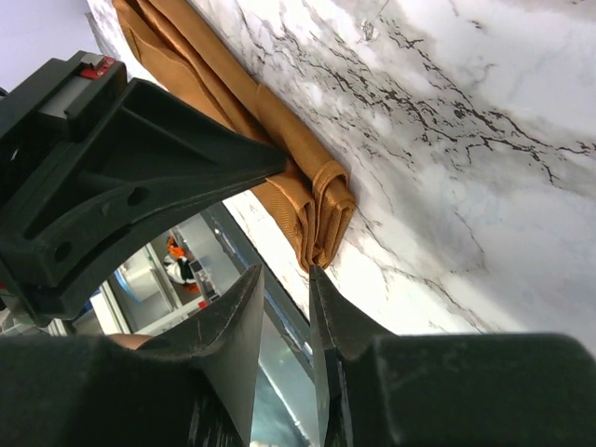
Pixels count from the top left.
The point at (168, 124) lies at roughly 0.178 m from the camera.
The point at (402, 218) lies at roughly 0.151 m from the camera.
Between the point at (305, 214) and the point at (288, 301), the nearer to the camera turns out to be the point at (305, 214).
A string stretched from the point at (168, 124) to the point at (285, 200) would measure 0.070 m.
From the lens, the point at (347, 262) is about 0.214 m away.
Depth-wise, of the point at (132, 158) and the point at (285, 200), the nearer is the point at (132, 158).
